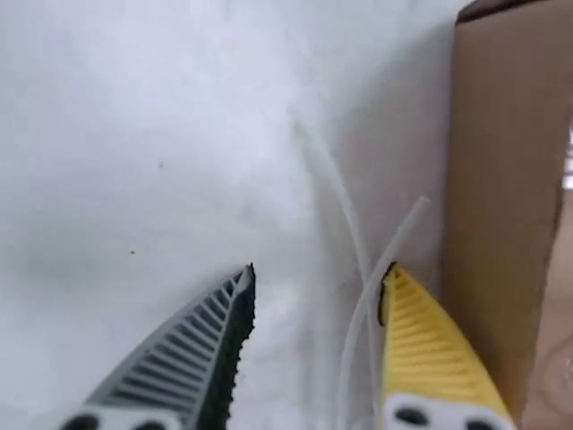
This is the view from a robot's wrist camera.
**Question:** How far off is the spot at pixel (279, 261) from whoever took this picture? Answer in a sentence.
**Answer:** From the viewpoint of this photo, the spot at pixel (279, 261) is 136 millimeters away.

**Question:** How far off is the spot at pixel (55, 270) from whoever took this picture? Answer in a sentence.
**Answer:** From the viewpoint of this photo, the spot at pixel (55, 270) is 137 millimeters away.

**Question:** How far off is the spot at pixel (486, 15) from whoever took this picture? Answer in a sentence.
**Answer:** From the viewpoint of this photo, the spot at pixel (486, 15) is 99 millimeters away.

